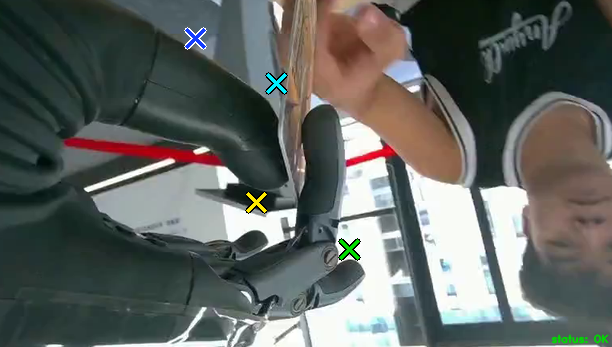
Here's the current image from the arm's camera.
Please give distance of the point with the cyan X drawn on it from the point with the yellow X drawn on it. 0.54 metres
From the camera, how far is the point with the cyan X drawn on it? 1.45 metres
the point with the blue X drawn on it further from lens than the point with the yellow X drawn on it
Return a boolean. True
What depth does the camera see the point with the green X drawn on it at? 3.69 metres
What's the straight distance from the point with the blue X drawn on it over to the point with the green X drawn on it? 2.61 metres
